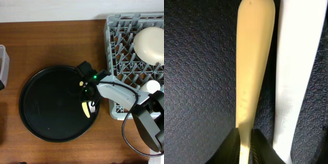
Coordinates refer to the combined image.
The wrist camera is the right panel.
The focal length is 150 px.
Quick sanity check: is the white fork @ (296,59) closer than 12 centimeters to the end effector tips? yes
